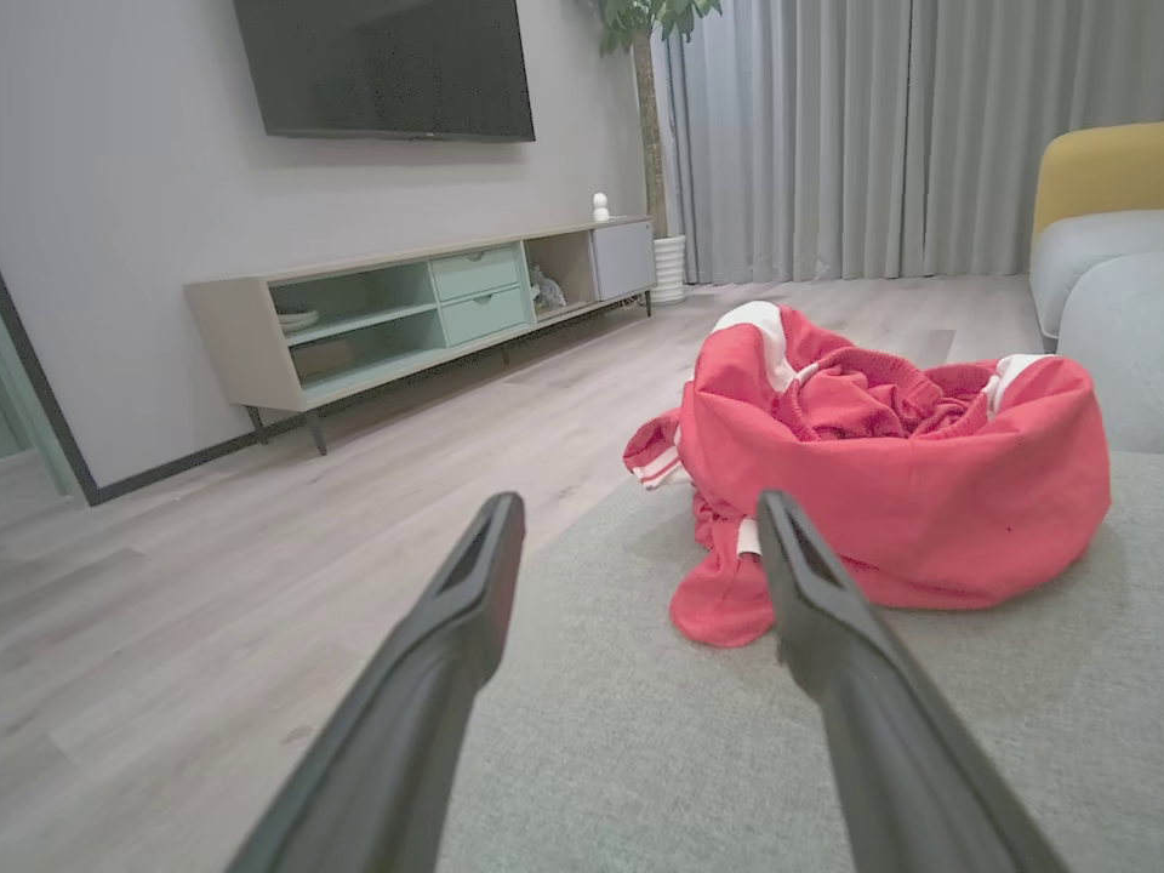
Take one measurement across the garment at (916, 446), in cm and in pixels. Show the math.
Real size ≈ 28.2 cm
Edge pixels: (647, 489), (1101, 418)
Size in the image = √((1101 - 647)² + (489 - 418)²) = 460 px
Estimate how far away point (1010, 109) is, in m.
2.908
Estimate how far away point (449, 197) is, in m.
2.356
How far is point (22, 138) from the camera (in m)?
1.281
